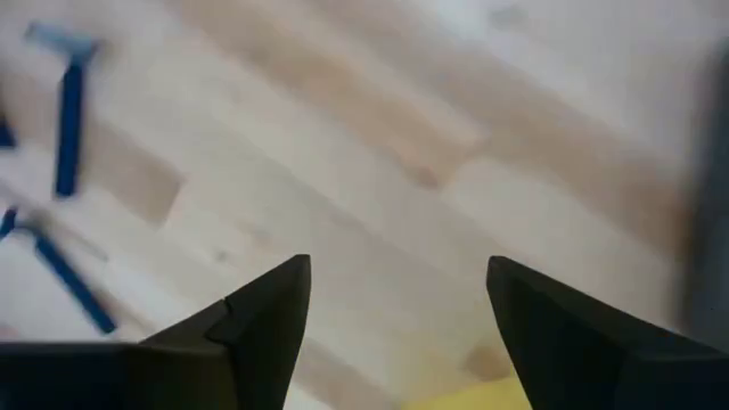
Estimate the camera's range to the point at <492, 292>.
about 104 mm
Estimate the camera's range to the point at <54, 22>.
about 243 mm
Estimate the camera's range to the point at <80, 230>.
about 279 mm
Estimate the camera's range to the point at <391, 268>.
about 243 mm
